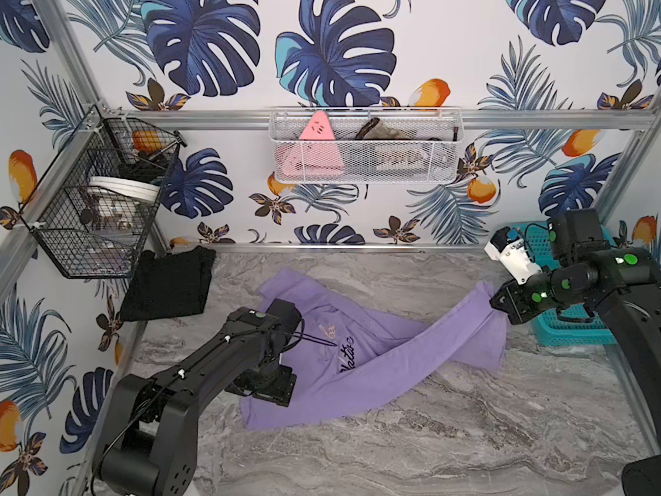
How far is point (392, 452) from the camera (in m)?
0.883
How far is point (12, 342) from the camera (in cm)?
72.1
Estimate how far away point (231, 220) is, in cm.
121.3
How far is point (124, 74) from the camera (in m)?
0.890
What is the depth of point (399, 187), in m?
1.130
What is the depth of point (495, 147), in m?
1.030
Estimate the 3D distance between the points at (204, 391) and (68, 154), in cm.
63.2
